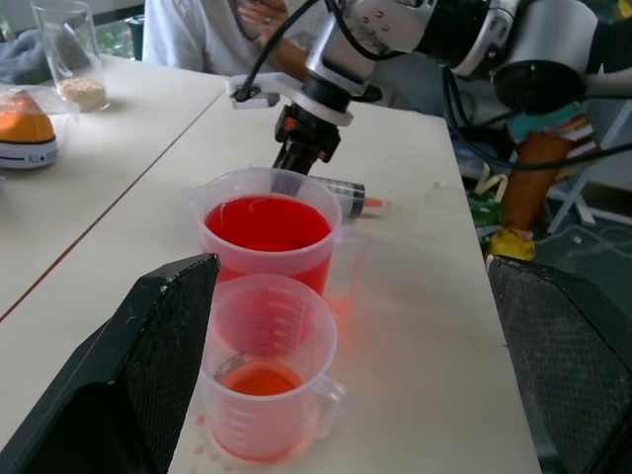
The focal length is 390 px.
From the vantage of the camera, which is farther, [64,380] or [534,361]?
[534,361]

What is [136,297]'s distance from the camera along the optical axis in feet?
0.23

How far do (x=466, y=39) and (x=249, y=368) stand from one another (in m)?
0.27

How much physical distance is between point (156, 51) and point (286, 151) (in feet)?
2.02

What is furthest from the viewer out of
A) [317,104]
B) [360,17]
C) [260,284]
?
[317,104]

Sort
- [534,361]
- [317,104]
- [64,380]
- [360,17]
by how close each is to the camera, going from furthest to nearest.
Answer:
[317,104] → [360,17] → [534,361] → [64,380]

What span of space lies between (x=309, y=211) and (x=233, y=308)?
3.17 inches

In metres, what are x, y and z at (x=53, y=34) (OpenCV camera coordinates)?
(-0.289, -0.227, 0.422)

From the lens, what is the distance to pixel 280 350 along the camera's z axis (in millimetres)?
249

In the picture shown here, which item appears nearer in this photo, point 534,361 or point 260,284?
point 534,361

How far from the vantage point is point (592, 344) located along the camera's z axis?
0.06 metres

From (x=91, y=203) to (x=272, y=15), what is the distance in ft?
2.06

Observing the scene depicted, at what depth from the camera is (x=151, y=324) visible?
2.52 inches

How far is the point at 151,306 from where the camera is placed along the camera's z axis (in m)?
0.07

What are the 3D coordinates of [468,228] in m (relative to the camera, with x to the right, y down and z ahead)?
(0.172, -0.012, 0.438)

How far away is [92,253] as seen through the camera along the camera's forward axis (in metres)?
0.33

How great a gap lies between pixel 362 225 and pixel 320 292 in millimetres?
159

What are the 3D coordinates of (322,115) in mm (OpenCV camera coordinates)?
(5, -104, 323)

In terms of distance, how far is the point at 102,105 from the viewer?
1.716 ft

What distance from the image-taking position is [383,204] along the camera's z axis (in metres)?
0.45

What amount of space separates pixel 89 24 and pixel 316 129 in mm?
326

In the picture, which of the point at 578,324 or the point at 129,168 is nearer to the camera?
the point at 578,324

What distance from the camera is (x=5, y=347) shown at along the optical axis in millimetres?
254
